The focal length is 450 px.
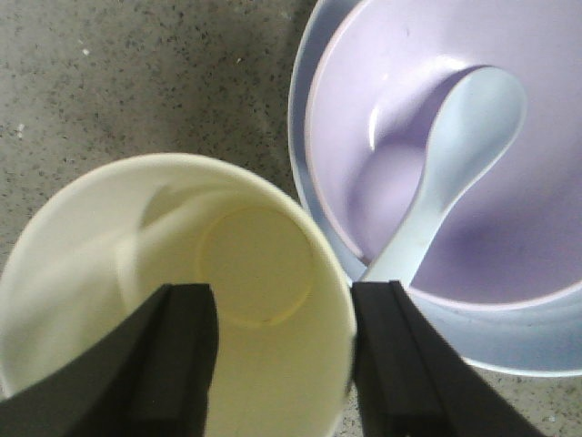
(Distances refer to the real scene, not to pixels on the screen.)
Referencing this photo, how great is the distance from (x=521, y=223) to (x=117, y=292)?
163 millimetres

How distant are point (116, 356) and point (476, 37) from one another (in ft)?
0.646

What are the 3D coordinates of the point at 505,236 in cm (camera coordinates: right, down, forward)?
(9.5, 1.5, 19.2)

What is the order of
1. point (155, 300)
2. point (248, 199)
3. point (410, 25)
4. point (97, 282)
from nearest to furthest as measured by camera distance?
point (155, 300), point (97, 282), point (248, 199), point (410, 25)

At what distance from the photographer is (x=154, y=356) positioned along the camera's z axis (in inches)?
3.54

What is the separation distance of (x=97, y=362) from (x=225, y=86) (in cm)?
18.1

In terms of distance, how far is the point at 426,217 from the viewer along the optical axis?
17.4 cm

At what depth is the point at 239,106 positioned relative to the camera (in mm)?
238

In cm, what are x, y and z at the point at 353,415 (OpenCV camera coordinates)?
(3.8, 11.3, 23.7)

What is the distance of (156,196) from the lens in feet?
0.436

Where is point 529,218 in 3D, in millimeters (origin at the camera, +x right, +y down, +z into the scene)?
(105, 8, 191)

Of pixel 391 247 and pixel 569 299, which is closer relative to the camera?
pixel 391 247

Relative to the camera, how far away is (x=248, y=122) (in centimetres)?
23.7

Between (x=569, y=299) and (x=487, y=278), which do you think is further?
(x=569, y=299)

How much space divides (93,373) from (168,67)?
194 millimetres

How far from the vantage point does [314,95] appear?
0.570 ft

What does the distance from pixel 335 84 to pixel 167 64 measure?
0.327 ft

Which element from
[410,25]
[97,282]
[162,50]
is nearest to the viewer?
[97,282]

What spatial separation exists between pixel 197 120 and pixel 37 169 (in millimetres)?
94

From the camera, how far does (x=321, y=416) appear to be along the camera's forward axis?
0.106m

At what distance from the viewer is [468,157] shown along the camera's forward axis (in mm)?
203

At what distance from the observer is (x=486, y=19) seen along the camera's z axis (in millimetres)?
195

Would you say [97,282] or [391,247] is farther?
[391,247]
